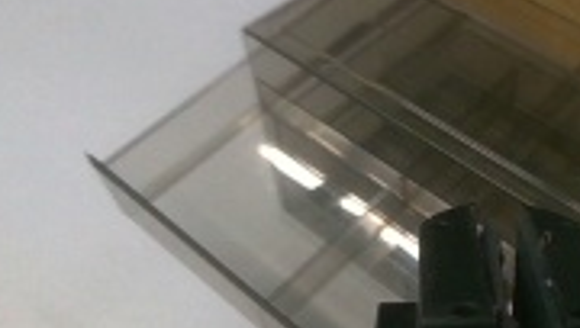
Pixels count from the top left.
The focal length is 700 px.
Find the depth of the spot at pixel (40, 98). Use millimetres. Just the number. 416
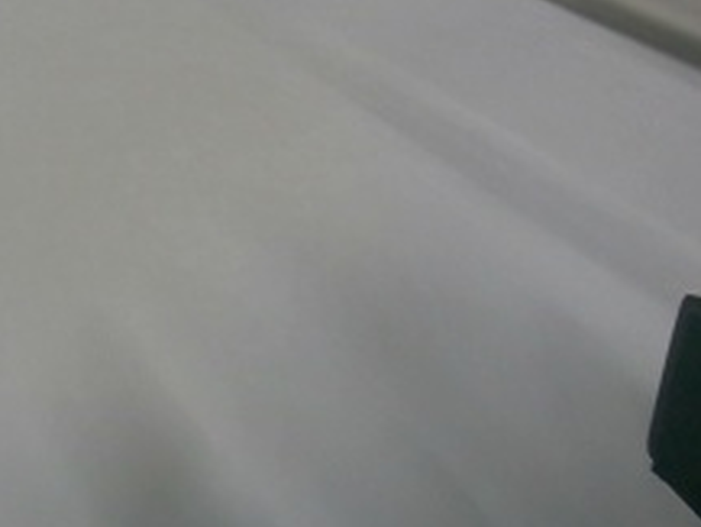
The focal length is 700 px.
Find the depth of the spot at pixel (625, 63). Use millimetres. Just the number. 204
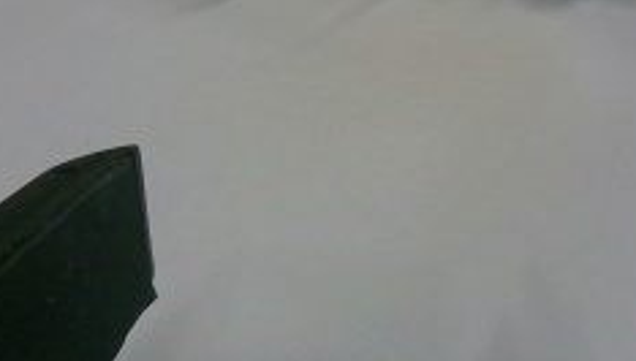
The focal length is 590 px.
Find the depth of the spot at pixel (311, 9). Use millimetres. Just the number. 342
